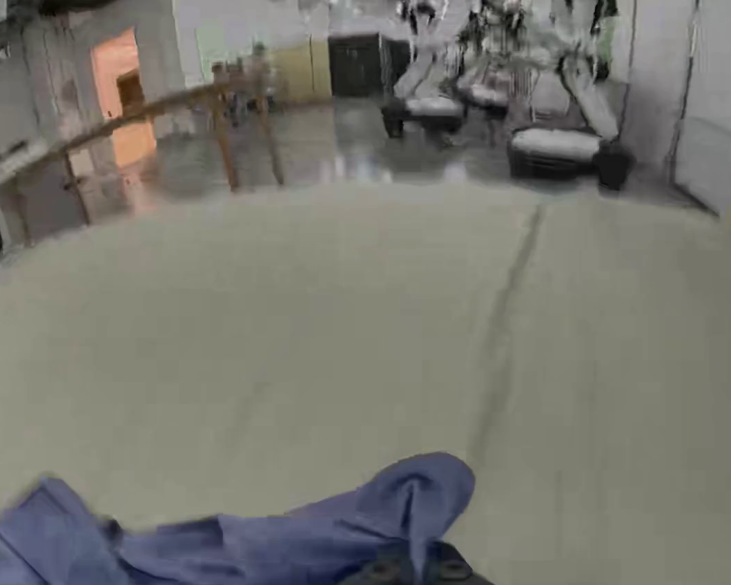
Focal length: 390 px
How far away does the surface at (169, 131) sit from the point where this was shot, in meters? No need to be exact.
Somewhere near 6.22 meters.
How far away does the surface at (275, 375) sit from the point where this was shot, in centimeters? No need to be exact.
Around 34 centimeters.
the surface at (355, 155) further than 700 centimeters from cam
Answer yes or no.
no
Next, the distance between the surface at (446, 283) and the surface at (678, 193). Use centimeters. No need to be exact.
Estimated: 286 centimeters.
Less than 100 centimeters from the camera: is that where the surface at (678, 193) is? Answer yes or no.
no
